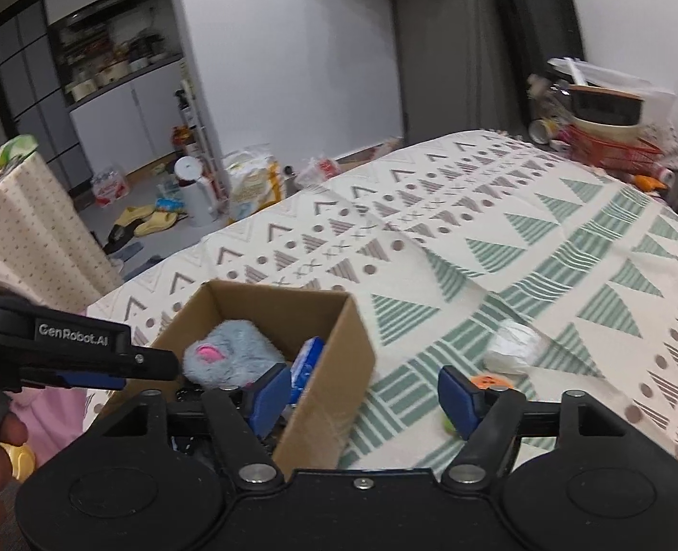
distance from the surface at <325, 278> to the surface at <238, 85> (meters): 1.15
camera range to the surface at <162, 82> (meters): 1.96
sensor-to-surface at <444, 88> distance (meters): 1.34
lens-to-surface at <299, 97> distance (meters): 1.37
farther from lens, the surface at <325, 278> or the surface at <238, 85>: surface at <238, 85>
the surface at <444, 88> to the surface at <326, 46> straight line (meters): 0.54
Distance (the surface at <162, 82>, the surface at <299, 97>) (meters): 1.32
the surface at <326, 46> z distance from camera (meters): 1.29
